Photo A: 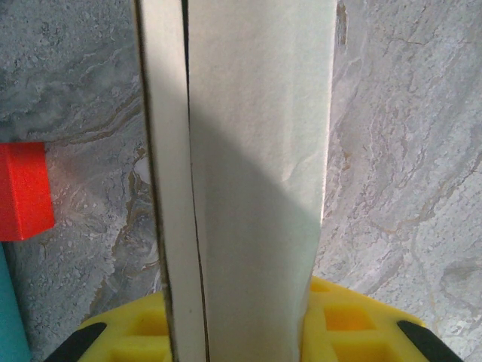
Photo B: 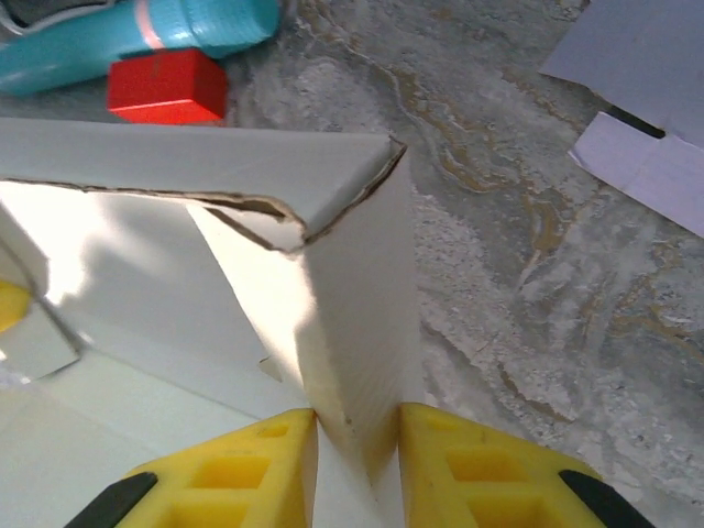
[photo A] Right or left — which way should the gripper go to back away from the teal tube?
right
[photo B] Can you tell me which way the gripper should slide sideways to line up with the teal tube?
left
